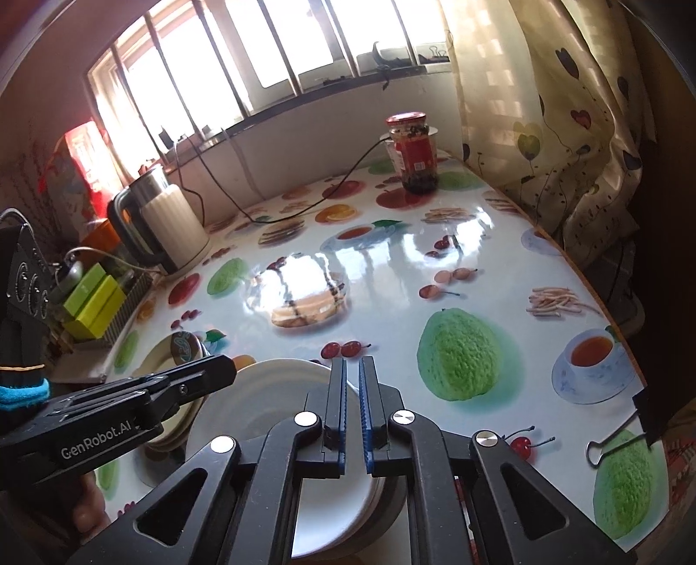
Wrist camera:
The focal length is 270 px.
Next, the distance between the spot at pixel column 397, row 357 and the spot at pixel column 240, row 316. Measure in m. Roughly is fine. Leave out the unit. 0.22
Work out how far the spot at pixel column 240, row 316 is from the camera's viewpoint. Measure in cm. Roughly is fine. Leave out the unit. 33
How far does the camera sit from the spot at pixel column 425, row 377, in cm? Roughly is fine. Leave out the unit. 20
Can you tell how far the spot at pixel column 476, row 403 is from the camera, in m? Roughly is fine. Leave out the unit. 0.17
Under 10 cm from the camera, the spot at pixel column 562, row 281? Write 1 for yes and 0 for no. 0
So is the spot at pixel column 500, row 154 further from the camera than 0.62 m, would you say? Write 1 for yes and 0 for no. 0
